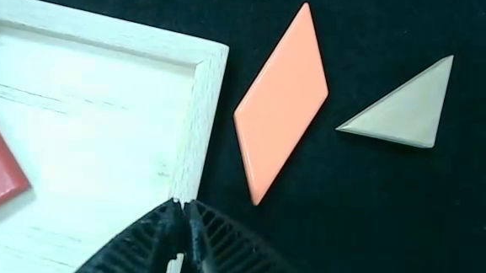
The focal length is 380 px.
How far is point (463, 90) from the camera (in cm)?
14.8
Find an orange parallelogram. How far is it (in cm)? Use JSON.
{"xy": [282, 103], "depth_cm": 13.6}
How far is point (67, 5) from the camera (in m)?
0.141
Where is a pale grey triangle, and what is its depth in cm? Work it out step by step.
Location: (402, 111)
Edges: (393, 90), (430, 147)
Span in the image = sqrt((430 - 393)**2 + (147 - 90)**2) = 68 px
Actual span ~ 2.5 cm
Distance from the camera = focal length * actual span / span in the image = 380 * 2.5 / 68 = 14.0 cm
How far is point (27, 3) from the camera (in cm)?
13.8
